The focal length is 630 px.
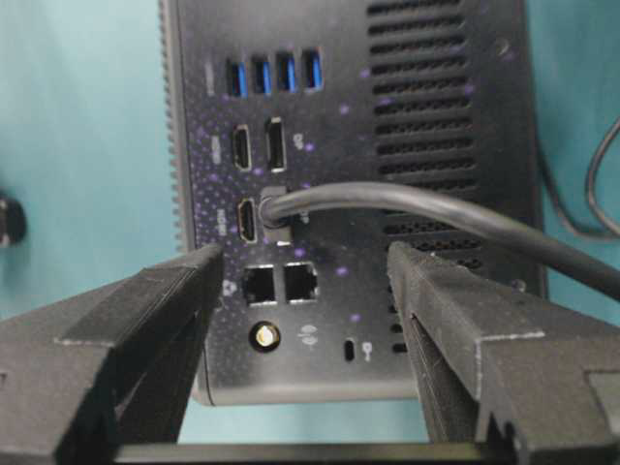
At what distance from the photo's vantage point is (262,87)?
20.8 centimetres

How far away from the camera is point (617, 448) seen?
0.07 metres

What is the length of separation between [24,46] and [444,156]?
363 millimetres

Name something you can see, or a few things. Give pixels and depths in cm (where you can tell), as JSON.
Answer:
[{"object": "plug", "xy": [275, 209]}, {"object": "computer box", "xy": [357, 127], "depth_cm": 20.2}]

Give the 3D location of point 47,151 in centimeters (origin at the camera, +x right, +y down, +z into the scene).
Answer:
(-18.5, -6.5, 45.0)

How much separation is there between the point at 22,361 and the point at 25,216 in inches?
16.19

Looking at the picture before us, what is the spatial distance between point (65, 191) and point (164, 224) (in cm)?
7.9

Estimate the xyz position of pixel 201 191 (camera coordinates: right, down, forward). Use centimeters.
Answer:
(-3.5, -1.7, 21.3)

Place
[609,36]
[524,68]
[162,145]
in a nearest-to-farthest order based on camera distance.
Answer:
[524,68], [609,36], [162,145]

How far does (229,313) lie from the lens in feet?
0.70

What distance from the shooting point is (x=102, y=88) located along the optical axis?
0.44m

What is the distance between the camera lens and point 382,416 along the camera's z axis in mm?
414

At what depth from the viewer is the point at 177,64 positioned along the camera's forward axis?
8.30 inches

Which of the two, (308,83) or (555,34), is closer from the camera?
(308,83)

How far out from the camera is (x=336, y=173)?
0.668ft

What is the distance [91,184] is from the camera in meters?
0.45

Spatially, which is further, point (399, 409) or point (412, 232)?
point (399, 409)

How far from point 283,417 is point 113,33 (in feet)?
0.95
